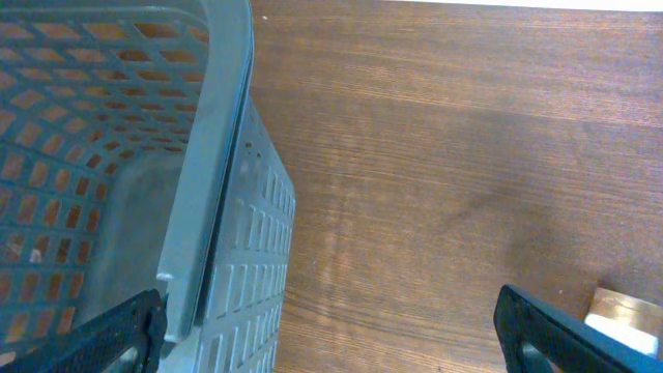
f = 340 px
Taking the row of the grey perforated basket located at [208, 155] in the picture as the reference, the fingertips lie below it.
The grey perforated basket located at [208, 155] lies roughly 68 millimeters from the fingertips.
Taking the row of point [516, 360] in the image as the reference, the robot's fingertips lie above it.
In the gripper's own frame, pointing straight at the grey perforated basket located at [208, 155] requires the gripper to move up.
